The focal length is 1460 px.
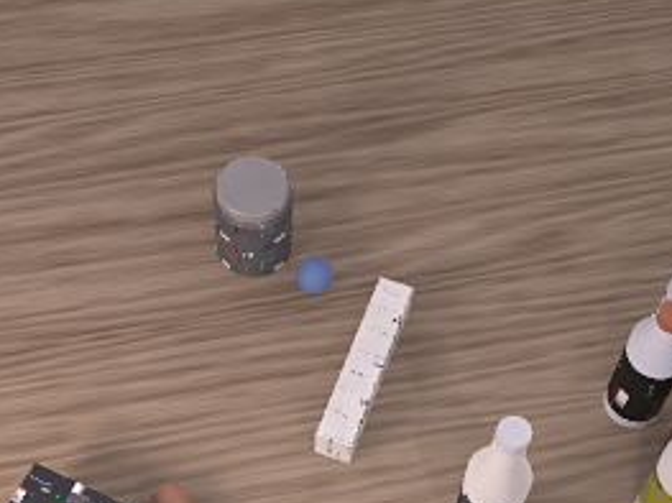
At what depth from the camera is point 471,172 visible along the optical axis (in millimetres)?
1649

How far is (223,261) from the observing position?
1.56 m

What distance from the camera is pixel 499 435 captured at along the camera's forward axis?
122.4cm

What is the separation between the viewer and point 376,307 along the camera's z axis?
1502 mm

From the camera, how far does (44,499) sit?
1.35 meters

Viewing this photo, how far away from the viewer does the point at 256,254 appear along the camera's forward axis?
4.987 feet

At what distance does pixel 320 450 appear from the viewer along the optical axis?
1452mm

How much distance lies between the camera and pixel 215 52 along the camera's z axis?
1726mm

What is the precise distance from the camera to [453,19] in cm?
176.7
